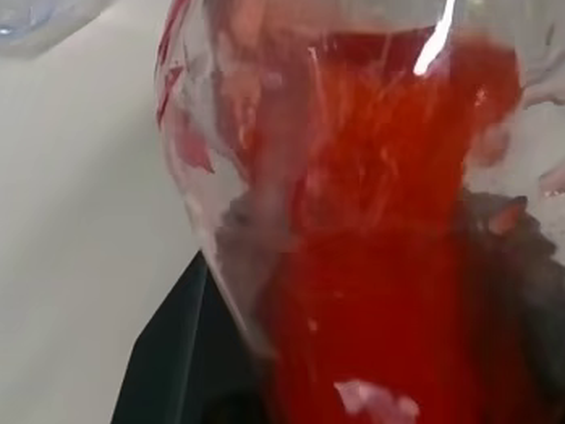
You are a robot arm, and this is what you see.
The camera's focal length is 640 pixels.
[request] Tell me how far into the scene the point at (182, 392) sits, measured from the camera.
[reply] 2.5 inches
[request] In terms of depth, which comes first from the camera: the point at (94, 209) or the point at (49, 63)?
[reply] the point at (94, 209)
[request] Is the point at (7, 277) nearer to the point the photo was taken from than the point at (216, 364)?
[reply] no
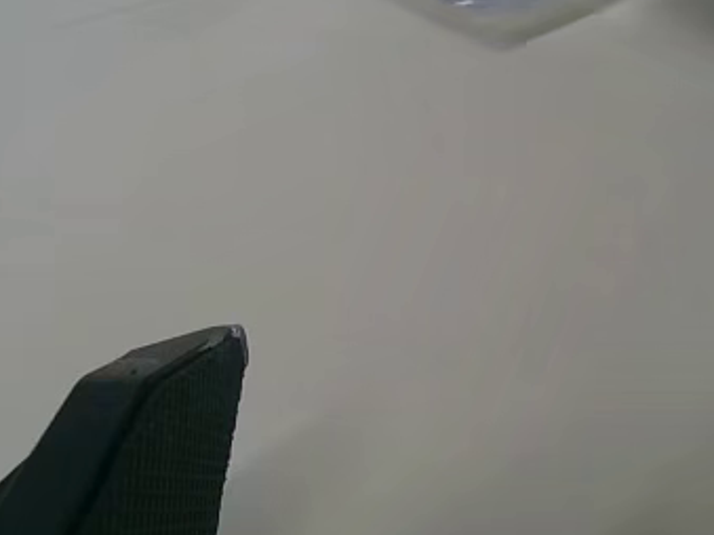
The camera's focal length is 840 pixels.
[request] Tell me how far into the scene the point at (357, 15) sits, measured from the camera.
[reply] 10.2 inches
[request] In terms of depth, which comes first from the camera: the point at (418, 41) or the point at (112, 470)?
[reply] the point at (112, 470)
[request] Is the point at (177, 378) nearer to the point the photo was taken from than the point at (496, 102)?
[reply] yes
